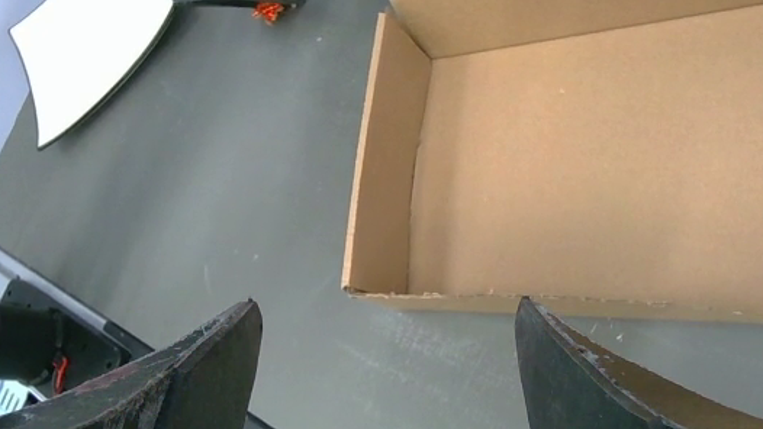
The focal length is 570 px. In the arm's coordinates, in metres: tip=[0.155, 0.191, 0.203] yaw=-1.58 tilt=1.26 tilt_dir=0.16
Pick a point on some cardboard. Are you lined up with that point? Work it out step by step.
Cardboard: pixel (615, 112)
Spot straight below the gripper: (553, 379)
Error right in the picture ≈ 0.053 m
Error up in the picture ≈ 0.151 m
Picture right, in the arm's axes = (cos(yaw), sin(yaw)) = (cos(-1.58), sin(-1.58)) = (-0.009, -1.000)
Picture up, in the arm's axes = (-sin(yaw), cos(yaw)) = (1.000, -0.009)
Move = error right × picture right + error up × picture up = 0.053 × (-0.009, -1.000) + 0.151 × (1.000, -0.009) = (0.151, -0.054) m
Goal = tip + move = (0.155, 0.191) + (0.151, -0.054) = (0.306, 0.137) m
Length of the move = √(0.151² + (-0.054)²) = 0.160 m
Lined up (within 0.02 m)? 0.160 ≥ 0.02, so no
